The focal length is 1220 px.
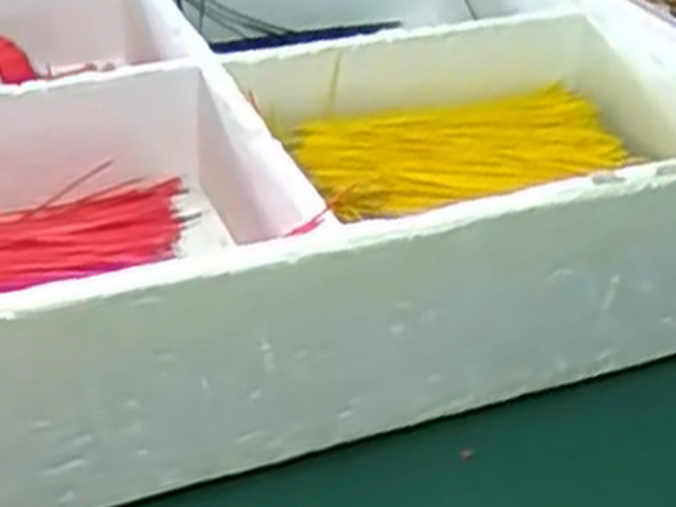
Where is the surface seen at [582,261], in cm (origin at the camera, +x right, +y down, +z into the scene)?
(7.9, 0.3, 39.3)

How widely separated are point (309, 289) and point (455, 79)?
202 millimetres

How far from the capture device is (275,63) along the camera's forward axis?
48.7cm

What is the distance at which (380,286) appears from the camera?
0.368 m

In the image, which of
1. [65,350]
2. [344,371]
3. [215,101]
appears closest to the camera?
[65,350]

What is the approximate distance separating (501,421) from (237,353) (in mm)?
102

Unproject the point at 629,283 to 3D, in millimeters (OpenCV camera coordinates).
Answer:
(98, 10, 407)

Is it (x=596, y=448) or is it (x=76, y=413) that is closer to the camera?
(x=76, y=413)

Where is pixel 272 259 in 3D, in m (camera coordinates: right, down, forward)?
(-0.019, 0.002, 0.354)

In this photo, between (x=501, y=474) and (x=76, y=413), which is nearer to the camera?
(x=76, y=413)

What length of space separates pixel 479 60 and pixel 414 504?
21.9 centimetres

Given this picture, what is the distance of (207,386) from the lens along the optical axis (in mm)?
364

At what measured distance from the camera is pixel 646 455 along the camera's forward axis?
1.317ft

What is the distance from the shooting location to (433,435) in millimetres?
407

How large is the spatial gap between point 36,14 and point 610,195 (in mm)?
311

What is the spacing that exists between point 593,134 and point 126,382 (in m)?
0.245

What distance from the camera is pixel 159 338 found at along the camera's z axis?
1.142 ft

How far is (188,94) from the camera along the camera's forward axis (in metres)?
0.484

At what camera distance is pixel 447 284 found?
1.238 ft

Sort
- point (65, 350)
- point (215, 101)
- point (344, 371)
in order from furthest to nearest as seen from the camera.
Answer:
1. point (215, 101)
2. point (344, 371)
3. point (65, 350)

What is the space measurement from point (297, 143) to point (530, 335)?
127 millimetres

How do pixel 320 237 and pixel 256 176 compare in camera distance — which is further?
pixel 256 176

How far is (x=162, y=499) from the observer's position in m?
0.382
